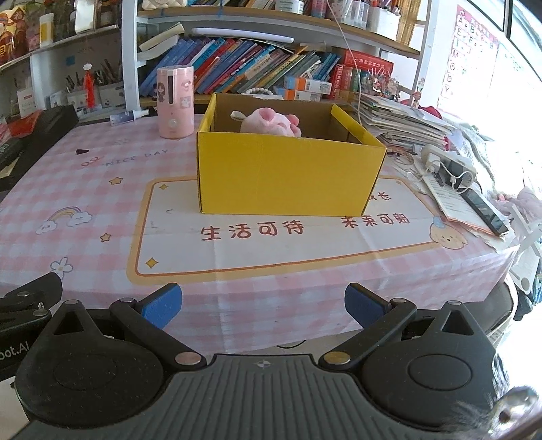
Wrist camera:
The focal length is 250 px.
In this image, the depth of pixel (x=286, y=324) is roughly 293 millimeters.
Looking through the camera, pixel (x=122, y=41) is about 471 millimeters away.
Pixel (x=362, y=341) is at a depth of 62 millimeters.
